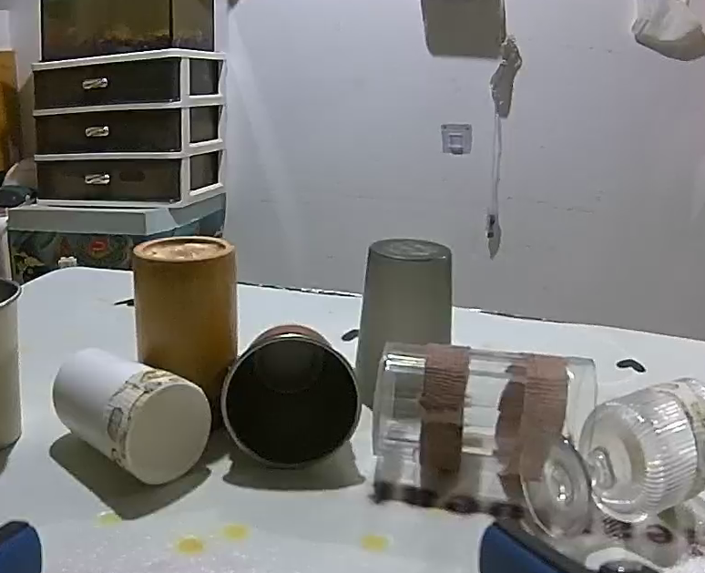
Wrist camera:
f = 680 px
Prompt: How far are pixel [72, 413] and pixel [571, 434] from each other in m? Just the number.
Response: 0.291

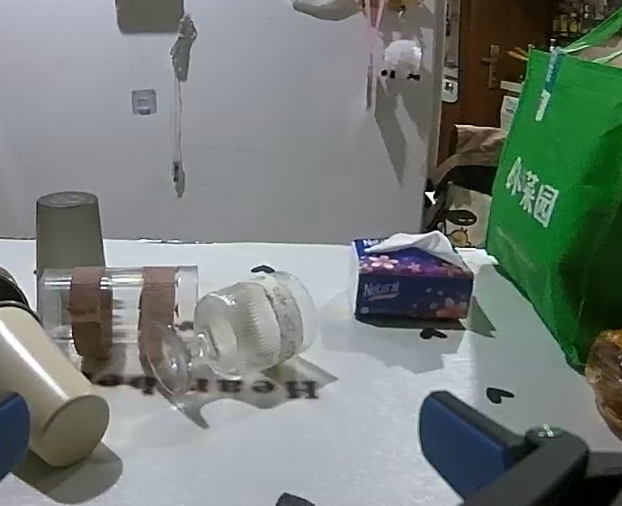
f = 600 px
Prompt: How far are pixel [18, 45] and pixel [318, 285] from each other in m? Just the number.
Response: 0.963

